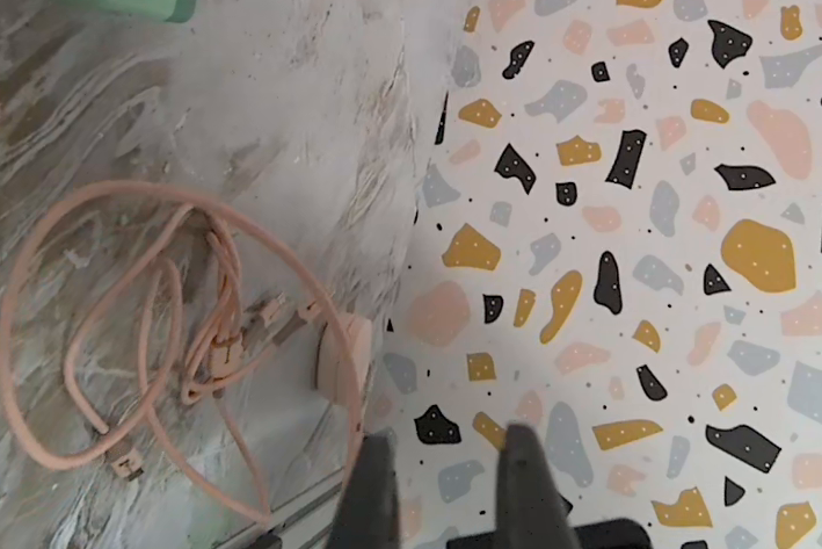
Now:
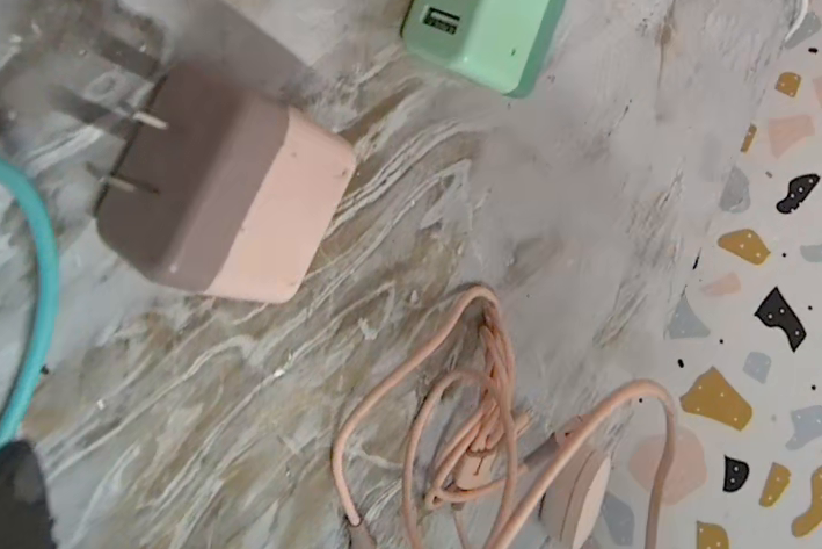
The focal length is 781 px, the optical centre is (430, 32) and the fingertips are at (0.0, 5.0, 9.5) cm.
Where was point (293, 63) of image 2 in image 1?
out of view
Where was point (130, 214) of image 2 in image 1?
out of view
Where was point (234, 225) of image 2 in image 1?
out of view
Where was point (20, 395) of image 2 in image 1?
out of view
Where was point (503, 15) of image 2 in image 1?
out of view
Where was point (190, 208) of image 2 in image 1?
out of view
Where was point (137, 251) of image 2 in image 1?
out of view
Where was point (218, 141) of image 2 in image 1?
out of view
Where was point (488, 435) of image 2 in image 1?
[230, 326]
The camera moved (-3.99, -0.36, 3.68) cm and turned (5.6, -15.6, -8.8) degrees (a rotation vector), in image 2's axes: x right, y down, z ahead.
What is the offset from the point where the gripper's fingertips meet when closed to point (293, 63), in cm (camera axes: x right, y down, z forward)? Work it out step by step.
Same point in image 1: out of view, so can't triangulate
Estimated depth ≈ 20.0 cm
Right of the camera = (x − centre x) × depth ÷ focal length = (293 − 430) × 20.0 ÷ 781 = -3.5 cm
Down from the camera = (y − centre y) × depth ÷ focal length = (63 − 32) × 20.0 ÷ 781 = 0.8 cm
Offset = (right, down, depth) − fingertips = (-3.5, 0.8, 20.0) − (0.0, 5.0, 9.5) = (-3.5, -4.2, 10.5) cm
Would the fingertips close on that exact spot? no
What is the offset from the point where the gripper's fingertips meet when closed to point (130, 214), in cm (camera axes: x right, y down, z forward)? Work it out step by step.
Same point in image 1: out of view, so can't triangulate
Estimated depth ≈ 15.8 cm
Right of the camera ≈ -6.1 cm
Down from the camera ≈ 3.4 cm
Offset = (right, down, depth) − fingertips = (-6.1, 3.4, 15.8) − (0.0, 5.0, 9.5) = (-6.1, -1.6, 6.3) cm
Would the fingertips close on that exact spot? no
